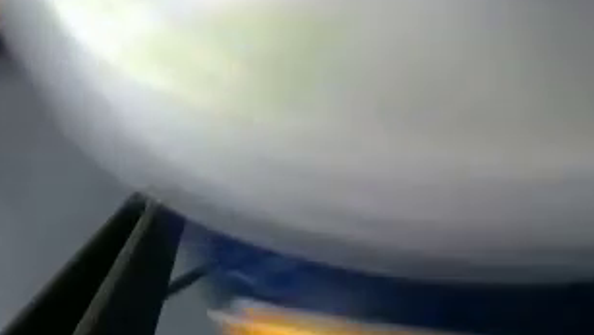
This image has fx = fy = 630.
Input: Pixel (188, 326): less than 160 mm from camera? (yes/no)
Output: no
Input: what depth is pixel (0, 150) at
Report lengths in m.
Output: 0.322
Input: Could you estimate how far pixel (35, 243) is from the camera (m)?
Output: 0.284
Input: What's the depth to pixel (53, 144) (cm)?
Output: 32.1
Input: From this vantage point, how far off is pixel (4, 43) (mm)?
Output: 374
